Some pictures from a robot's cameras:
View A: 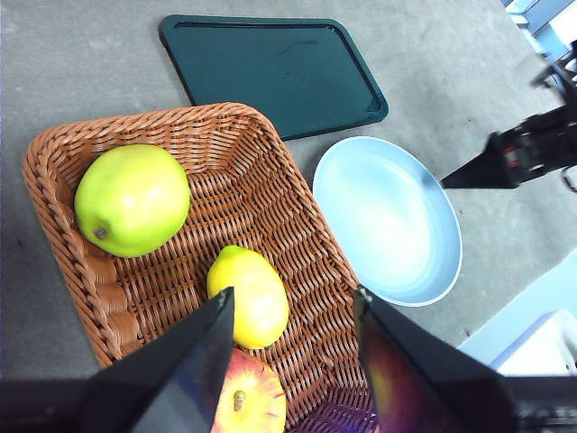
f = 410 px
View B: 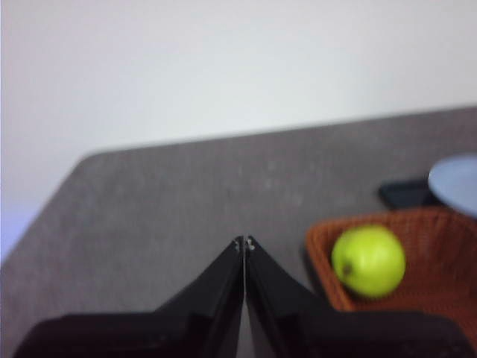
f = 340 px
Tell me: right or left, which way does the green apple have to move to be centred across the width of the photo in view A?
right
